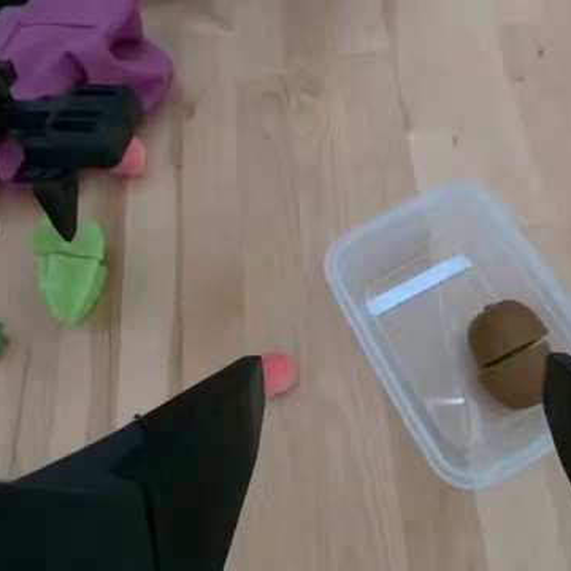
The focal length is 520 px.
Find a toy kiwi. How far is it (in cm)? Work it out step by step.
Location: (506, 332)
Endpoints: (498, 303), (528, 407)
Span in pixels = sqrt((528 - 498)^2 + (407 - 303)^2) = 108 px
Real span ≈ 6.4 cm
Depth = focal length * real span / span in pixels = 520 * 6.4 / 108 = 30.8 cm
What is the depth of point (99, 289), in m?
0.383
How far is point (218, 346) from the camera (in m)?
0.368
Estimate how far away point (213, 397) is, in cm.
8.3
